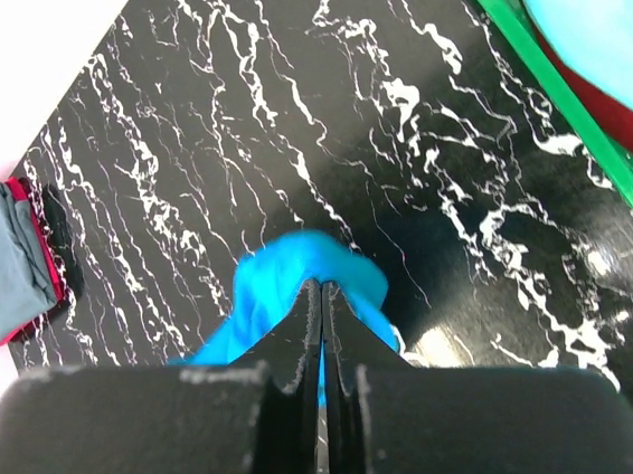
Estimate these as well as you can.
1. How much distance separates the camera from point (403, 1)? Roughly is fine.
15 in
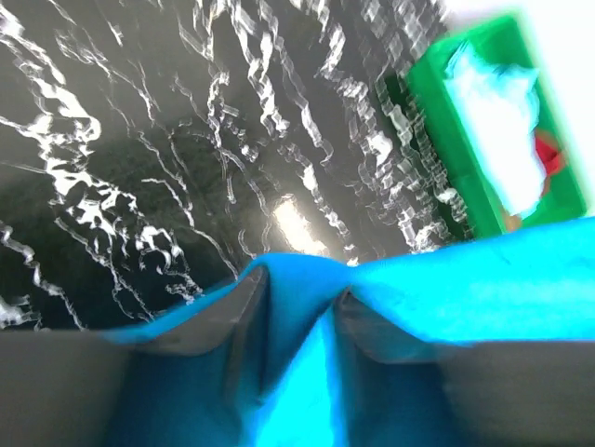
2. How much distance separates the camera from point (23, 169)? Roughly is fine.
12 in
